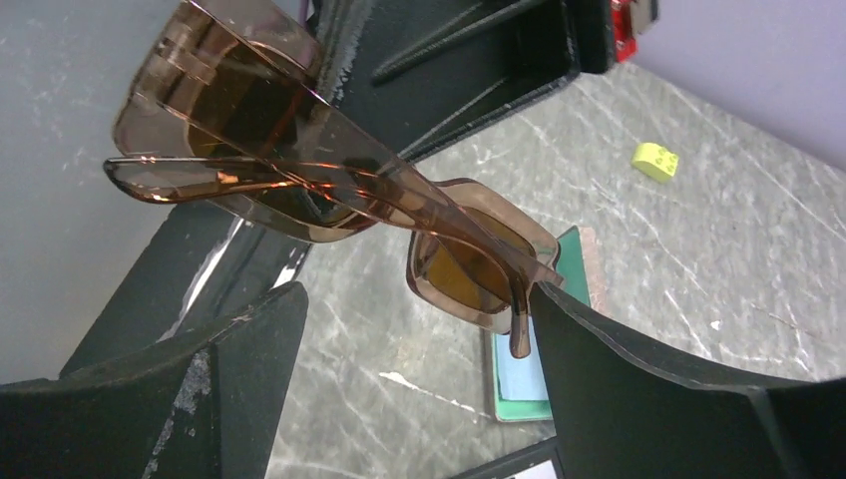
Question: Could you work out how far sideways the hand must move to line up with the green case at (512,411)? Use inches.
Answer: 3.1 in to the right

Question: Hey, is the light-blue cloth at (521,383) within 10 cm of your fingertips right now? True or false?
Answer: false

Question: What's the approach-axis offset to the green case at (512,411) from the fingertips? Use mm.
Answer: 48 mm

